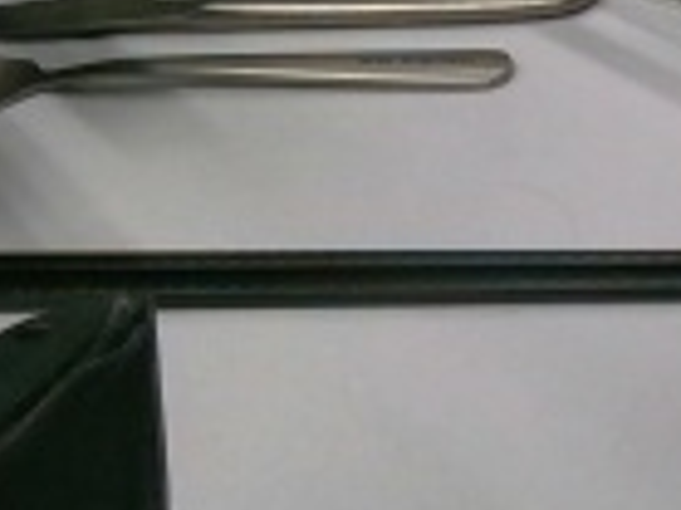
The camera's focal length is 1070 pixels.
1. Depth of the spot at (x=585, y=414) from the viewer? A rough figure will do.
~0.18 m
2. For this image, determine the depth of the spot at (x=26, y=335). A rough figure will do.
~0.08 m
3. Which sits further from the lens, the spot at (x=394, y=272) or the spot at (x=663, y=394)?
the spot at (x=394, y=272)
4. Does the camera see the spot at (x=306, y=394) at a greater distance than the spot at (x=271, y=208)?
nope
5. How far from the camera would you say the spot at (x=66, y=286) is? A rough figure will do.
~0.24 m
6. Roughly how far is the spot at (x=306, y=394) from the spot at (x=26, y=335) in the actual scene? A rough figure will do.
~0.12 m
